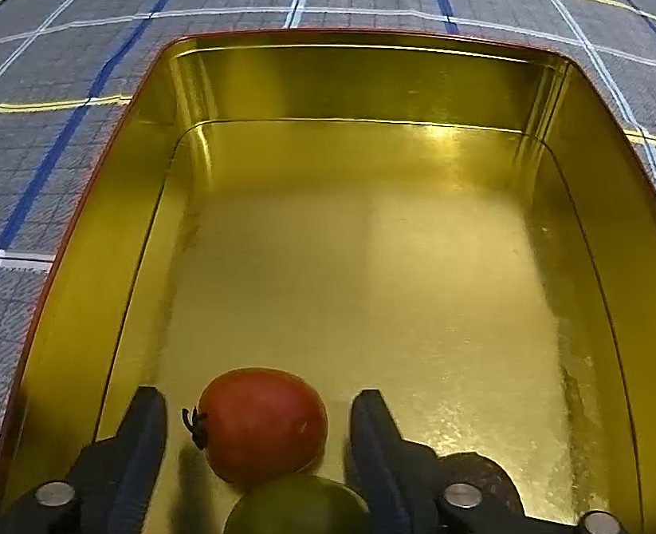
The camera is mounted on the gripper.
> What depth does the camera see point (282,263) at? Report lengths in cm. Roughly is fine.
18cm
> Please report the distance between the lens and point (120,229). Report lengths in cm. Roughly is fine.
15cm
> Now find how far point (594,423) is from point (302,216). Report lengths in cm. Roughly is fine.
13cm
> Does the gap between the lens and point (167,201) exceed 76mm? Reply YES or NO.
YES
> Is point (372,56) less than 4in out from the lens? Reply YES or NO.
NO
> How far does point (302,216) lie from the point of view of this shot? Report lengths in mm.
188mm
